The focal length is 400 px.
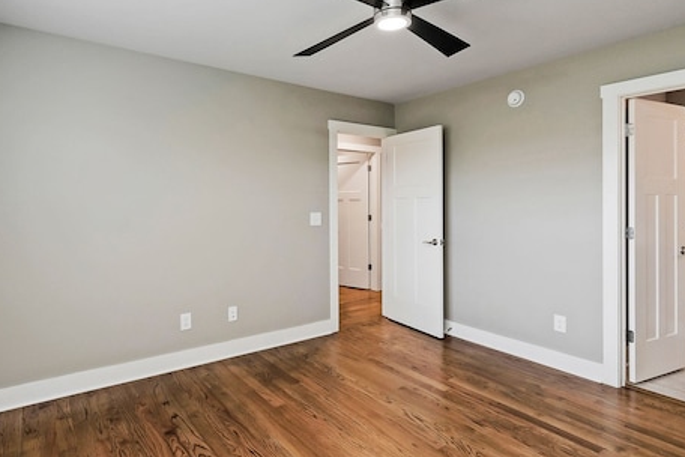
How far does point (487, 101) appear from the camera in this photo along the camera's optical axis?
3722 mm

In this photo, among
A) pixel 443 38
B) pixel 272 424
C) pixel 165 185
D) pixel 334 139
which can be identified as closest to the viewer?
pixel 443 38

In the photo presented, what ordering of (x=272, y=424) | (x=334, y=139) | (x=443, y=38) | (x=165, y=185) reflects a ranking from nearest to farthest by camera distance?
1. (x=443, y=38)
2. (x=272, y=424)
3. (x=165, y=185)
4. (x=334, y=139)

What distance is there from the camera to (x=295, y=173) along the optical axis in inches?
147

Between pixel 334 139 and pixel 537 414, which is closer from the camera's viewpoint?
pixel 537 414

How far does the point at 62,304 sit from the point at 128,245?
0.55 metres

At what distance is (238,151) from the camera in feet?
11.0

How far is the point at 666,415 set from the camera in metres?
2.72

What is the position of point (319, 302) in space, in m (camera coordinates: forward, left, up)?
(3.99, 0.25, -0.71)

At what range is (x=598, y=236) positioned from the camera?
314 cm

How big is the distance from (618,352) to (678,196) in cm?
130

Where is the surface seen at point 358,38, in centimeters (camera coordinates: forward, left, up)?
(268, -10, 130)

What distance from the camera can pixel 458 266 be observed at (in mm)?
4046

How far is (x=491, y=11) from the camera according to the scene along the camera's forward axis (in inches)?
93.6

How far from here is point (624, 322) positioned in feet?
10.2

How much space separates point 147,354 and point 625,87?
3882mm

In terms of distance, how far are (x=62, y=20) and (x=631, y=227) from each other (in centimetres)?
401

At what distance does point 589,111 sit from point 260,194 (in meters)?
2.64

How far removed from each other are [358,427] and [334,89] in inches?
114

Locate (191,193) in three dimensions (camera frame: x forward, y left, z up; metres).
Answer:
(3.09, 1.21, 0.29)

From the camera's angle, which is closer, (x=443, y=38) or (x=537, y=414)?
(x=443, y=38)

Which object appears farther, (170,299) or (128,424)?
(170,299)

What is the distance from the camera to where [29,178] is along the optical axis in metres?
2.37
